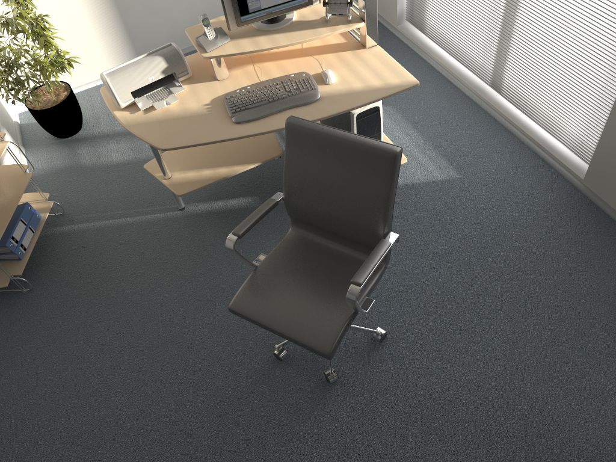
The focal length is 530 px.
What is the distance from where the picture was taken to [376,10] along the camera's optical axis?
9.07 feet

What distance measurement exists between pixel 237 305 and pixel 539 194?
1.91 metres

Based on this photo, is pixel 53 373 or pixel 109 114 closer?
pixel 53 373

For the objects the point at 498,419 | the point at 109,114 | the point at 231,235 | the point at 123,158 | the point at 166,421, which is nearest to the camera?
the point at 231,235

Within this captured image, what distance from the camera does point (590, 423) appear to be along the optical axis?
88.8 inches

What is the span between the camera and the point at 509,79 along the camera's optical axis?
3361 mm

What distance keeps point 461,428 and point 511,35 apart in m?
2.26

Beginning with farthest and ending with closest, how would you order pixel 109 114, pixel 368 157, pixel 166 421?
1. pixel 109 114
2. pixel 166 421
3. pixel 368 157

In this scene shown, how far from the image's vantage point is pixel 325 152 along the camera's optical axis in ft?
6.82

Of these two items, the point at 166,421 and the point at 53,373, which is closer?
the point at 166,421

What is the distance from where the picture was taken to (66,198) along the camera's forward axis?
138 inches

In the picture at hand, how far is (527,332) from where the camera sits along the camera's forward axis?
255 centimetres

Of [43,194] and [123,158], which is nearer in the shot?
[43,194]

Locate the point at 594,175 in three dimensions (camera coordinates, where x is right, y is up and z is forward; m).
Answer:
(1.58, 0.31, 2.94)

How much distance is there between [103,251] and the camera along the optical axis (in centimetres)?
318

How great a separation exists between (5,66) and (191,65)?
132 cm

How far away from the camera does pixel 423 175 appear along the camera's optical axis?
3262 mm

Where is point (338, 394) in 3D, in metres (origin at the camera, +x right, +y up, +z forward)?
(0.14, -0.76, 2.46)

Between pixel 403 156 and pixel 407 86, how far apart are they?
607 mm

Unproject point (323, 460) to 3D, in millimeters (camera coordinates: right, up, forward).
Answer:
(68, -984, 2286)

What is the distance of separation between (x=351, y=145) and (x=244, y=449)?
141cm

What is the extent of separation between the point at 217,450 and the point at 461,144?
7.55 feet

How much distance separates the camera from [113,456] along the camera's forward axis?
2403mm
